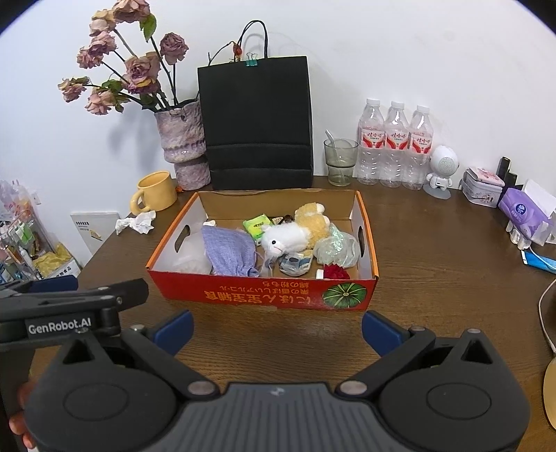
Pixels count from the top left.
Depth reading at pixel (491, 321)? Close to 0.305 meters.
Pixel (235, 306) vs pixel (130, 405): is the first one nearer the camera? No.
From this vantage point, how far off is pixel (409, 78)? Somewhere near 0.468 meters.
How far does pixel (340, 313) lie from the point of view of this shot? About 0.361 meters.
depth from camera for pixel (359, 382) Estimated at 0.058 meters.
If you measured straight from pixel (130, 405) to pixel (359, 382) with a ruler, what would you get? Around 0.056 meters, point to point.
